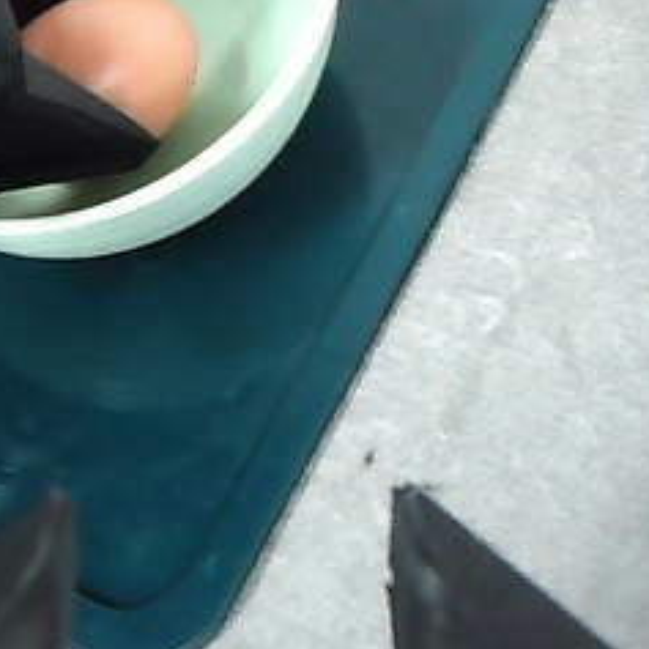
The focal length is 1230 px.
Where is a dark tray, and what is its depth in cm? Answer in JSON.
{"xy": [162, 382], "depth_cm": 30.5}
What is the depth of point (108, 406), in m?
0.30
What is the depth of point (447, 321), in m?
0.30
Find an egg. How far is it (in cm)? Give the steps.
Position in the image: (121, 39)
Opposite edges: (64, 3), (192, 87)
Span in pixels = √((192 − 64)² + (87 − 3)²) = 153 px
True span ≈ 3.7 cm
Distance = focal length × true span / span in pixels = 1230 × 3.7 / 153 = 29.7 cm
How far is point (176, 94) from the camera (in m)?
0.30
